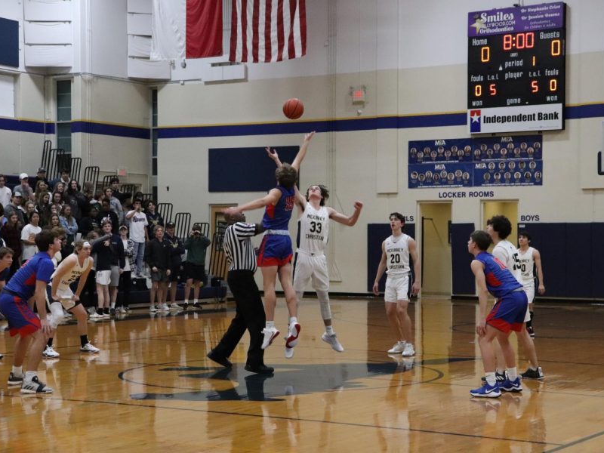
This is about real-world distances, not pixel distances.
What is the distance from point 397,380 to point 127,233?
12343 millimetres

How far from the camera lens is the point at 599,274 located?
2229 centimetres

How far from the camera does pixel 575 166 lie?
22452mm

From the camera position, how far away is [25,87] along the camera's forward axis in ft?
84.0

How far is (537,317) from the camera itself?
18.6m

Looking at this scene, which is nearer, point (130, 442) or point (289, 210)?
point (130, 442)

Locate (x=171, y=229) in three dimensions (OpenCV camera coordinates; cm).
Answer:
(-312, 8, 2039)

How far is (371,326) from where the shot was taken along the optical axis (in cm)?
1617

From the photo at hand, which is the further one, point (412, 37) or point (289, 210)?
point (412, 37)

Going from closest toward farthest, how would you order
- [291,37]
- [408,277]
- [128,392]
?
[128,392], [408,277], [291,37]

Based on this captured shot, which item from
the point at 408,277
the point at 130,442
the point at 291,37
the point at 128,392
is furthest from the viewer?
the point at 291,37

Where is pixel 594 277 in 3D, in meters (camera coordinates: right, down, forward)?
(7.73, 1.35, 22.35)

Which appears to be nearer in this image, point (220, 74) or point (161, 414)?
point (161, 414)

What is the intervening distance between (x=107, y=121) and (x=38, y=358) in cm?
1880

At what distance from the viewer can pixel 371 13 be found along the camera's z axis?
25.2 metres

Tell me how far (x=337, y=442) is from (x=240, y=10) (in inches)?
776

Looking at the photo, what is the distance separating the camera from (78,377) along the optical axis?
387 inches

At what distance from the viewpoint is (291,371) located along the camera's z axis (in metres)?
10.2

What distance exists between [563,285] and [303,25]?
10238 millimetres

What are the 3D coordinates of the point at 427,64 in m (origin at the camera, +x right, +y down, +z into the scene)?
(3.60, -4.64, 24.31)

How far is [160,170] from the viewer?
28315 millimetres

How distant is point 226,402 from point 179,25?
59.9 feet

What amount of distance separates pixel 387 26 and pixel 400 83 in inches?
68.0
